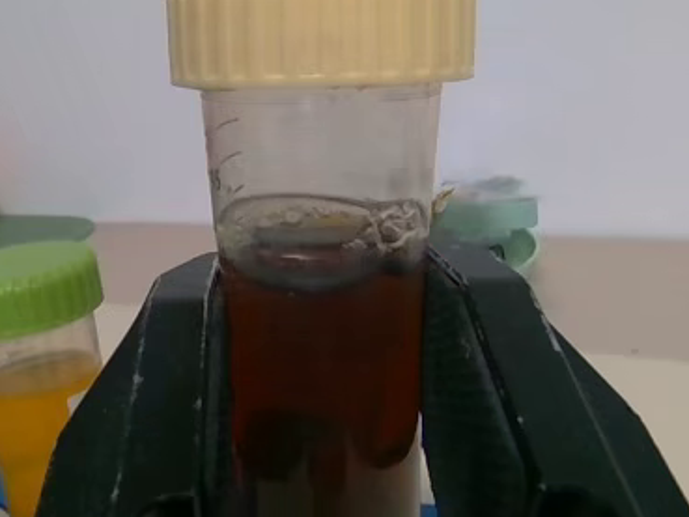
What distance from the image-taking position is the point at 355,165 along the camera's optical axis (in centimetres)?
7.5

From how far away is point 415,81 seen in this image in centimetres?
7.3

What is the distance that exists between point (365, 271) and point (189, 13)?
0.032 metres

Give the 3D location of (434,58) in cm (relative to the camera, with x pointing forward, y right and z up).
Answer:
(7.3, 0.9, 2.0)

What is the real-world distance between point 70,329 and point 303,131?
0.101 meters

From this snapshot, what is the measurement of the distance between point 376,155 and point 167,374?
3.0 centimetres

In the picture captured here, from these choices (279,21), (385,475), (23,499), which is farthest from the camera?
(23,499)

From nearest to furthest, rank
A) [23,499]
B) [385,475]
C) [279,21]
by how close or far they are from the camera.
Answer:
1. [279,21]
2. [385,475]
3. [23,499]

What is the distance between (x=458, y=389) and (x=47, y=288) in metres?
0.103

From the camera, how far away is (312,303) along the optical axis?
0.259ft

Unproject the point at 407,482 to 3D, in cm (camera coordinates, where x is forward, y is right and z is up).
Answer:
(9.4, 0.8, -2.7)

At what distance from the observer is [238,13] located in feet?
0.224

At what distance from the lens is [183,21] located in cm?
7.2

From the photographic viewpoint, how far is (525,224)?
0.394 m

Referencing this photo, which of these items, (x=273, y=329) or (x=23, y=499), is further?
(x=23, y=499)

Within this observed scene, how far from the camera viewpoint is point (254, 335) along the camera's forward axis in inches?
3.22

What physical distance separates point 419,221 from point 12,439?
0.120 meters

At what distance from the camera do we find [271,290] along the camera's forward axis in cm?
8.0

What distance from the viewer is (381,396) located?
84 mm

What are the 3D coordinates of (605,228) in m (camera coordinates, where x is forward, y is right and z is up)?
(0.545, 0.181, 0.022)

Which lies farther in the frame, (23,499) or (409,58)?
(23,499)

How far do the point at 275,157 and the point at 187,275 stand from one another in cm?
2.1

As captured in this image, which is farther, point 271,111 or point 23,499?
point 23,499
